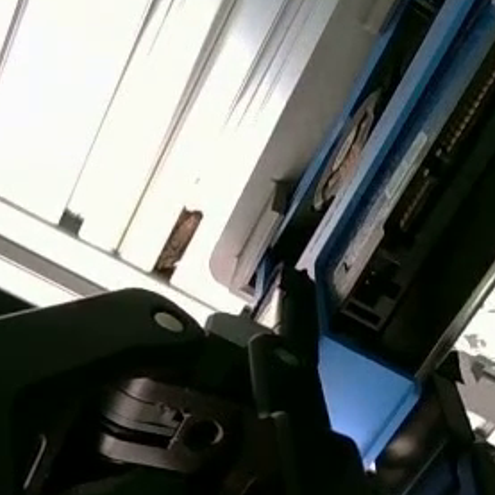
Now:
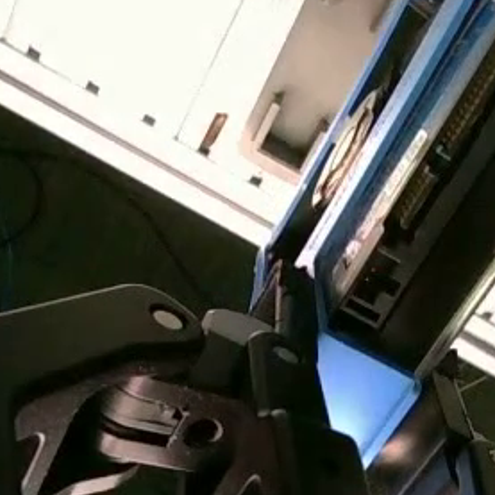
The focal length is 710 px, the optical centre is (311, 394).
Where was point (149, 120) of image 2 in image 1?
[71, 222]
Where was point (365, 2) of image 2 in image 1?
hidden
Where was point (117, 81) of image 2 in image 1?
[13, 162]
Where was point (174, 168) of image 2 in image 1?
hidden
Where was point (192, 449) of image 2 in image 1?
on the gripper
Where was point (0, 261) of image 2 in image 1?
out of view
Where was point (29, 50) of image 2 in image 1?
out of view
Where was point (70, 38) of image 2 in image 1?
out of view
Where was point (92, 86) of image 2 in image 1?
out of view
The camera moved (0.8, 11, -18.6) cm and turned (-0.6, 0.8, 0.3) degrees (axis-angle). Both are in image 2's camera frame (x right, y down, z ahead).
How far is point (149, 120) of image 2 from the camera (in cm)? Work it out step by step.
Same point in image 1: (71, 222)
Lens distortion: small
With the camera's turn undone = (71, 222) rotated by (0.6, -0.8, -0.3) degrees = (58, 215)
Parallax in y = 215 - 120 = 95 px
Pixels from centre = 215 - 394 = -179 px
Depth = (focal length * move down - pixels from centre * move ahead) / parallax = (710 * 11 - (-179) * (-18.6)) / 95 = (7810 - 3329.4) / 95 = 4480.6 / 95 = 47.2 cm
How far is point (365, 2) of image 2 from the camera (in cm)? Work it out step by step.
Same point in image 1: hidden, so can't triangulate
Estimated depth ≈ 41.7 cm
